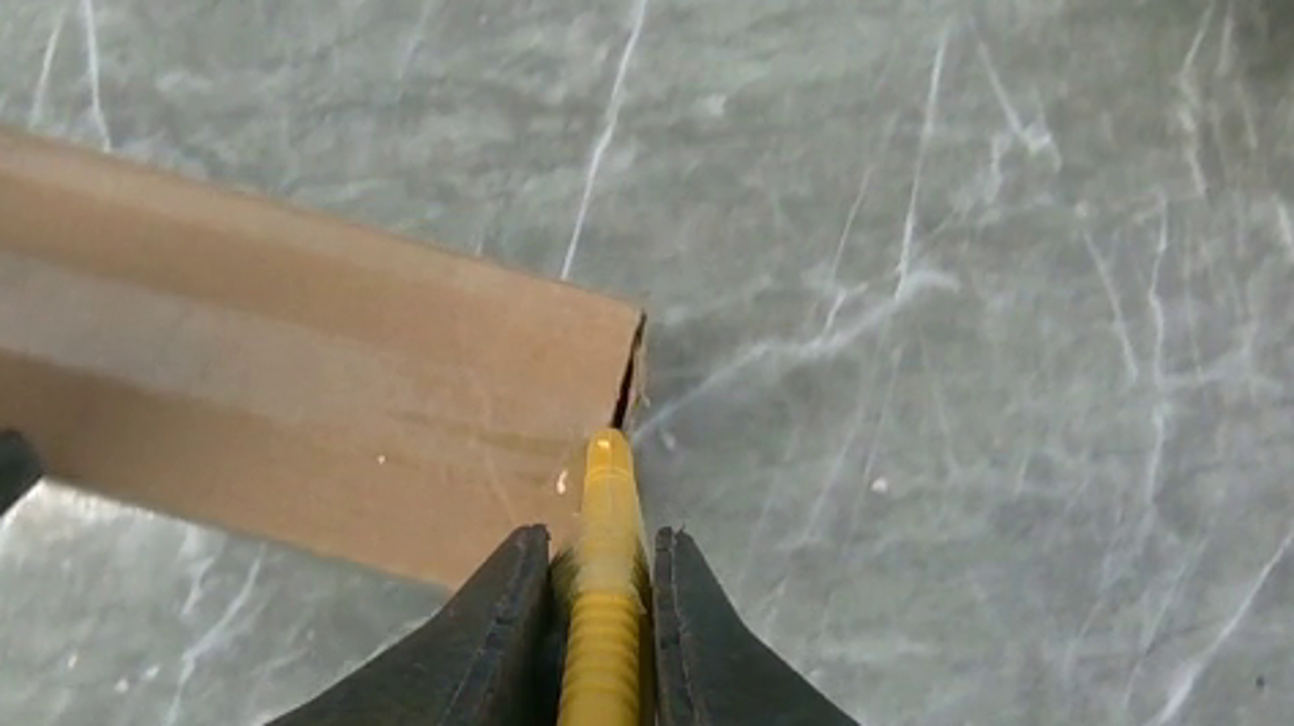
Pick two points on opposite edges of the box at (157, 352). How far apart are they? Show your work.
Physical span: about 6.2 cm
Edge pixels: (117, 499), (204, 183)
Apparent span = sqrt((204 - 117)^2 + (499 - 183)^2) = 328 px
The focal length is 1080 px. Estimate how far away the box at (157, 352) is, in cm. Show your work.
Distance = focal length * physical span / apparent span = 1080 * 6.2 / 328 = 20.4 cm
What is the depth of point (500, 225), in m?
0.386
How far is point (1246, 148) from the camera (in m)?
0.398
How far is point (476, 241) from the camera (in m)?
0.385
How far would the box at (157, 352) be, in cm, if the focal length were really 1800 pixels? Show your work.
Distance = focal length * physical span / apparent span = 1800 * 6.2 / 328 = 34.0 cm
